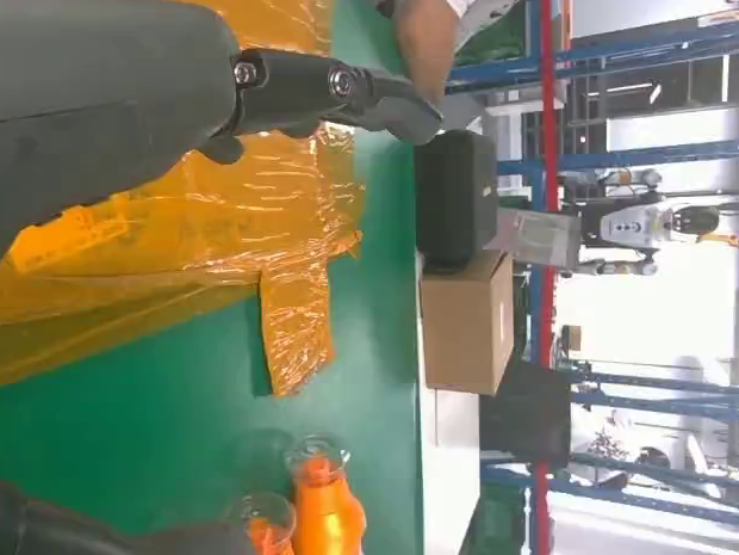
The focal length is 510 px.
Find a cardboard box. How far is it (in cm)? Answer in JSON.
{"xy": [467, 301], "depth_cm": 83.9}
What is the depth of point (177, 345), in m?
0.359
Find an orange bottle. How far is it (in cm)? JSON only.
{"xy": [330, 510], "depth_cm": 46.8}
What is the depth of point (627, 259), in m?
2.873
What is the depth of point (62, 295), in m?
0.273
